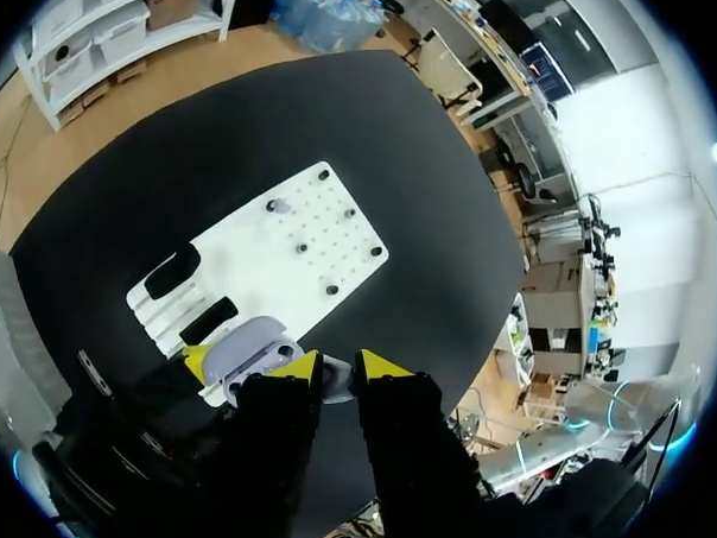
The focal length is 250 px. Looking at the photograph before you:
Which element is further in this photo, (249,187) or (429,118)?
(429,118)

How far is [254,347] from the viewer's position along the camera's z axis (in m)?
0.10

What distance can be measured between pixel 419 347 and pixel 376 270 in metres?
0.14

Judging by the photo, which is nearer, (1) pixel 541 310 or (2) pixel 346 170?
(2) pixel 346 170

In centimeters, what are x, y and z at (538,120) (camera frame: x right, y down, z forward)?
(171.5, -137.3, 159.2)

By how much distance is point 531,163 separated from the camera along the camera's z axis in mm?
1846

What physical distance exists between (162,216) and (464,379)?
0.54 m

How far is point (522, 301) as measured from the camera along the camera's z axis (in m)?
1.55

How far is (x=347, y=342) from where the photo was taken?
0.31 meters

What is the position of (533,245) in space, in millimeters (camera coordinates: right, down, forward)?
(1758, -224, 2067)

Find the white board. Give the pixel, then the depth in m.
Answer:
(330, 223), 0.305 m

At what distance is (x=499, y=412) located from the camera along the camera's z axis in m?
1.63

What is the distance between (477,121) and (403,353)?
2454 mm

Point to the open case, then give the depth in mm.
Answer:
[252, 353], 104 mm

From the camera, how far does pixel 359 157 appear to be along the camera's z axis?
343mm

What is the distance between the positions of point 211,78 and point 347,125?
1235 millimetres

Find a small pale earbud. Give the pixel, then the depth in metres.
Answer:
[335, 384], 0.099 metres

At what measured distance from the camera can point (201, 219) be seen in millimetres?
234

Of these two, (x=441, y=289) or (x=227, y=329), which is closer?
(x=227, y=329)

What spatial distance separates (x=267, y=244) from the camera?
264 mm
